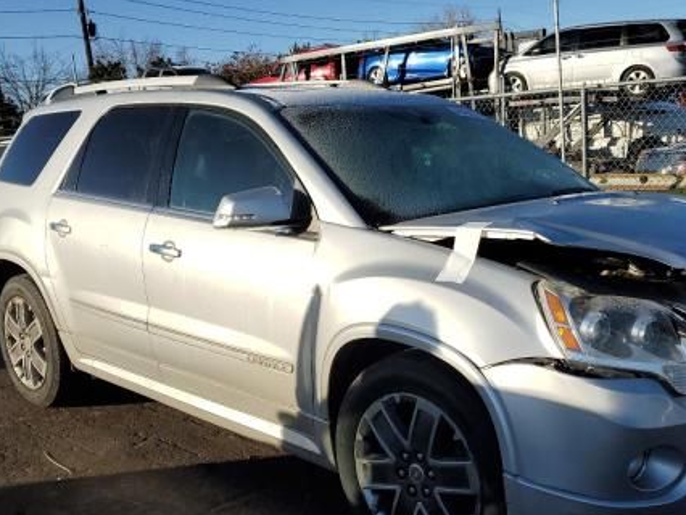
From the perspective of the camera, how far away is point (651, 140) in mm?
11238

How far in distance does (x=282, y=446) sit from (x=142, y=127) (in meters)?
1.84

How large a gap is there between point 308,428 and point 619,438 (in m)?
1.37

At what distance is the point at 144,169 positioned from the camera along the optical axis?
416cm

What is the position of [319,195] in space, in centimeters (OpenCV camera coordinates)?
(-9, -25, 329)

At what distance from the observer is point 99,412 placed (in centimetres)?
496

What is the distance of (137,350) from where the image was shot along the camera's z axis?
413 centimetres

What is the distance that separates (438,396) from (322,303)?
2.11 ft

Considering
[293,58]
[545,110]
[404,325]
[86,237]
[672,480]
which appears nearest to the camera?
[672,480]

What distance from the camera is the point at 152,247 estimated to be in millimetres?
3890

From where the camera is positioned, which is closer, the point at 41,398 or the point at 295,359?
the point at 295,359

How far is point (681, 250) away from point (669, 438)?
632 millimetres

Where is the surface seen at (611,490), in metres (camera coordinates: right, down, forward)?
(0.79, 0.69, 2.35)

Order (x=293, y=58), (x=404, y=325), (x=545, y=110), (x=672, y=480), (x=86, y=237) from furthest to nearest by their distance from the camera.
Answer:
(x=293, y=58) → (x=545, y=110) → (x=86, y=237) → (x=404, y=325) → (x=672, y=480)

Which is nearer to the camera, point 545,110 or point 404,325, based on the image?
point 404,325

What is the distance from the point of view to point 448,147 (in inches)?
152

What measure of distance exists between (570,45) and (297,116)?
47.6ft

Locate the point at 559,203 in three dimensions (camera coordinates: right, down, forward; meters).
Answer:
(0.90, -0.23, 3.37)

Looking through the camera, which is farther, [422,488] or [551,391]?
[422,488]

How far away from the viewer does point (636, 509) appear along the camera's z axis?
235 cm

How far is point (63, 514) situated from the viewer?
3.67 m

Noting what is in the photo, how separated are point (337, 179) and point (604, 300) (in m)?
1.26

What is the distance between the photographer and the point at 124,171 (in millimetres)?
4299
